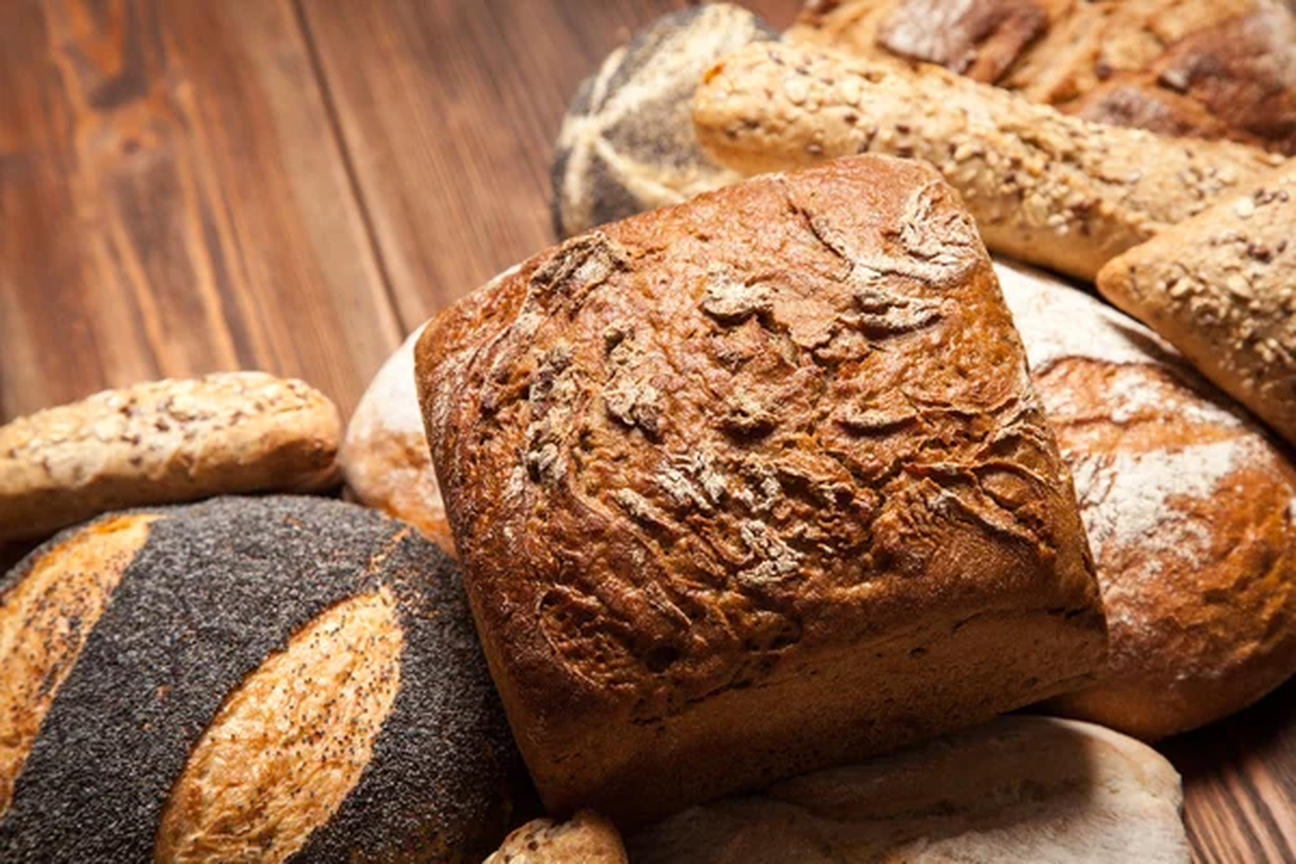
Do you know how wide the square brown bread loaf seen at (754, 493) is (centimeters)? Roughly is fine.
15
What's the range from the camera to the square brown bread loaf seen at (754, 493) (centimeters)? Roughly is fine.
45
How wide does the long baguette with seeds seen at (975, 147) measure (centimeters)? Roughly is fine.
5
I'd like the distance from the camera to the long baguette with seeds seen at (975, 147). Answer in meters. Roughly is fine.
0.57
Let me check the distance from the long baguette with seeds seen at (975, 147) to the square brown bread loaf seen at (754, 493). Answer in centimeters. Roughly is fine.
17
